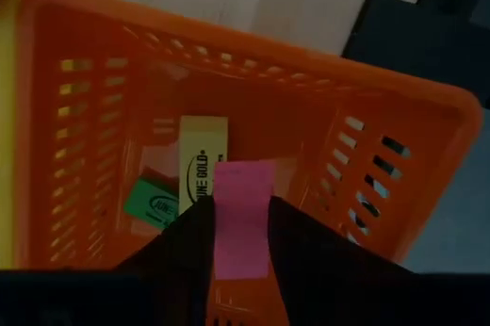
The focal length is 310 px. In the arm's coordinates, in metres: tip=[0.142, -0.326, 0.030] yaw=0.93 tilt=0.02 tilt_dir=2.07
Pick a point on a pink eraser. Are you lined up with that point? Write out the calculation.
Pink eraser: at (241, 218)
Spot straight below the gripper: (244, 212)
Offset right in the image ≈ -0.001 m
Offset up in the image ≈ -0.001 m
Image right, in the arm's axes = (cos(yaw), sin(yaw)) = (cos(0.93), sin(0.93)) = (0.598, 0.802)
Image up, in the arm's axes = (-sin(yaw), cos(yaw)) = (-0.802, 0.598)
Move = offset right × image right + offset up × image up = -0.001 × (0.598, 0.802) + (-0.001) × (-0.802, 0.598) = (0.000, -0.001) m
Goal = tip + move = (0.142, -0.326) + (0.000, -0.001) = (0.142, -0.327) m
Distance to move = √(0.000² + (-0.001)²) = 0.001 m
Lined up (within 0.02 m)? 0.001 < 0.02, so yes
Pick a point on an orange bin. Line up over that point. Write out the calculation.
Orange bin: at (402, 147)
Spot straight below the gripper: (244, 212)
Offset right in the image ≈ 0.049 m
Offset up in the image ≈ 0.026 m
Image right, in the arm's axes = (cos(yaw), sin(yaw)) = (cos(0.93), sin(0.93)) = (0.598, 0.802)
Image up, in the arm's axes = (-sin(yaw), cos(yaw)) = (-0.802, 0.598)
Move = offset right × image right + offset up × image up = 0.049 × (0.598, 0.802) + 0.026 × (-0.802, 0.598) = (0.008, 0.055) m
Goal = tip + move = (0.142, -0.326) + (0.008, 0.055) = (0.150, -0.271) m
Distance to move = √(0.008² + 0.055²) = 0.056 m
Lined up before moving (within 0.02 m)? 0.056 ≥ 0.02, so no
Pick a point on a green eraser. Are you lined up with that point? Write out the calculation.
Green eraser: at (153, 203)
Spot straight below the gripper: (244, 212)
Offset right in the image ≈ -0.040 m
Offset up in the image ≈ -0.012 m (as if seen from straight overhead; perspective puts the point's pixel above the landing spot)
Image right, in the arm's axes = (cos(yaw), sin(yaw)) = (cos(0.93), sin(0.93)) = (0.598, 0.802)
Image up, in the arm's axes = (-sin(yaw), cos(yaw)) = (-0.802, 0.598)
Move = offset right × image right + offset up × image up = -0.040 × (0.598, 0.802) + (-0.012) × (-0.802, 0.598) = (-0.014, -0.039) m
Goal = tip + move = (0.142, -0.326) + (-0.014, -0.039) = (0.128, -0.365) m
Distance to move = √((-0.014)² + (-0.039)²) = 0.041 m
Lined up (within 0.02 m)? 0.041 ≥ 0.02, so no
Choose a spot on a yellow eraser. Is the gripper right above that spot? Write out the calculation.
Yellow eraser: at (202, 161)
Spot straight below the gripper: (244, 212)
Offset right in the image ≈ -0.016 m
Offset up in the image ≈ 0.011 m
Image right, in the arm's axes = (cos(yaw), sin(yaw)) = (cos(0.93), sin(0.93)) = (0.598, 0.802)
Image up, in the arm's axes = (-sin(yaw), cos(yaw)) = (-0.802, 0.598)
Move = offset right × image right + offset up × image up = -0.016 × (0.598, 0.802) + 0.011 × (-0.802, 0.598) = (-0.018, -0.006) m
Goal = tip + move = (0.142, -0.326) + (-0.018, -0.006) = (0.124, -0.332) m
Distance to move = √((-0.018)² + (-0.006)²) = 0.019 m
Lined up (within 0.02 m)? 0.019 < 0.02, so yes
